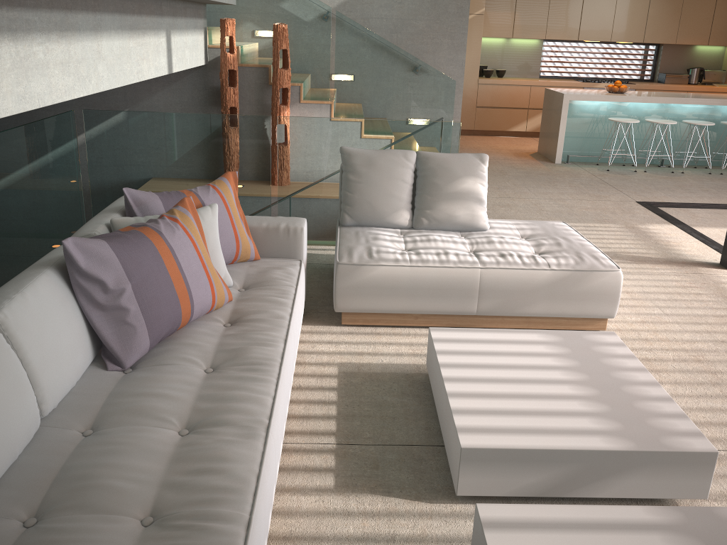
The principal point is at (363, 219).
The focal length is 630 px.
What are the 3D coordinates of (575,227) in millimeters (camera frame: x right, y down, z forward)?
(1858, 66, 5499)

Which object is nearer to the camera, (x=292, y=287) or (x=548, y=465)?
(x=548, y=465)

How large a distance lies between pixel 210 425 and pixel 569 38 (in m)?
9.46

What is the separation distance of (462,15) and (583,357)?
575 centimetres

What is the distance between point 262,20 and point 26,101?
3.88 metres

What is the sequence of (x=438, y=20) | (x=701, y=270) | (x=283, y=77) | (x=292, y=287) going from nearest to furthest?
(x=292, y=287)
(x=701, y=270)
(x=283, y=77)
(x=438, y=20)

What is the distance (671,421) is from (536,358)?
0.59 meters

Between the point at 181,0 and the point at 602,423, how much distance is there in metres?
4.61

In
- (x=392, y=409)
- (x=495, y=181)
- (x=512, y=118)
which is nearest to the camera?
(x=392, y=409)

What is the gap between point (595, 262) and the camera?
3.49 meters

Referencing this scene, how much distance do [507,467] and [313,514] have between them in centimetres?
69

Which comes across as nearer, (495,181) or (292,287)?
(292,287)

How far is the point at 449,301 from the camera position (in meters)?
3.44

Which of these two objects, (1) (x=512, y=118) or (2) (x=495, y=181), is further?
(1) (x=512, y=118)

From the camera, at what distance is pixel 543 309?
3.47 m

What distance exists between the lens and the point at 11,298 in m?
1.97

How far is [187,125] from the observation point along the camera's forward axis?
4.51 meters

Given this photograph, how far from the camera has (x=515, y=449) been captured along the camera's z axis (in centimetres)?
215

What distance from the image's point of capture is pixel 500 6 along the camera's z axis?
32.0 feet

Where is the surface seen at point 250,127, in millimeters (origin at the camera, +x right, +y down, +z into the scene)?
(-812, -667, 4525)

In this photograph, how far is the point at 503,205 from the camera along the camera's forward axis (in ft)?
20.1

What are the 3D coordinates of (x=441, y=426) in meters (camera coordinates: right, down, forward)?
(0.32, 0.84, 2.55)

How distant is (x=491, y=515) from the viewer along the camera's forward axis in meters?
1.85
